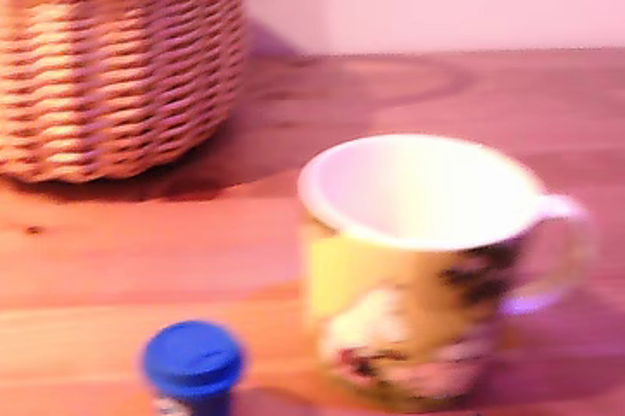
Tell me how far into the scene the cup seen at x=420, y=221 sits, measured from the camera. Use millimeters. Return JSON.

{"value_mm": 314}

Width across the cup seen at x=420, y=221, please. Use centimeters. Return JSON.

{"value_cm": 11.0}

